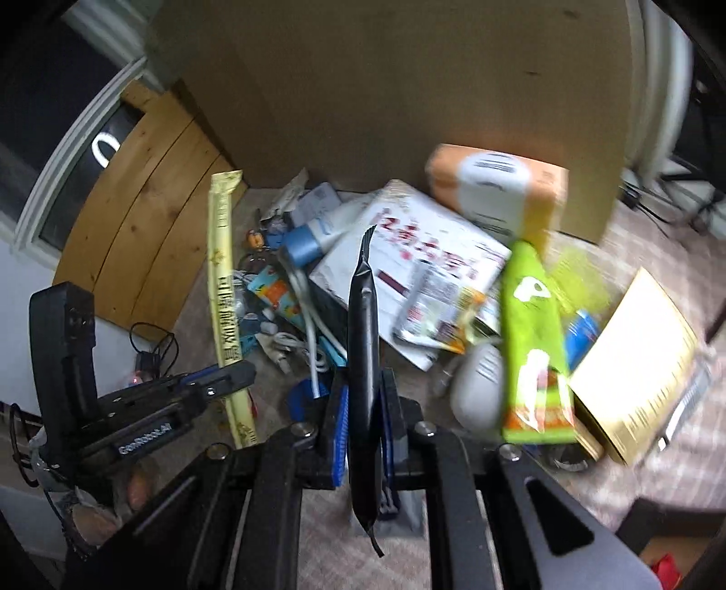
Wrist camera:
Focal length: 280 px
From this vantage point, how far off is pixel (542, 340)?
152 mm
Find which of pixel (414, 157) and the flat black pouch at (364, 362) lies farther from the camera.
pixel (414, 157)
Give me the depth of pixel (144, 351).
387 mm
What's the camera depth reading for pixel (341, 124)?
253 mm
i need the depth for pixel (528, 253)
188 mm
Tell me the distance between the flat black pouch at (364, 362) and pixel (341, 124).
258 mm
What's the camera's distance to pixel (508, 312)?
173 mm
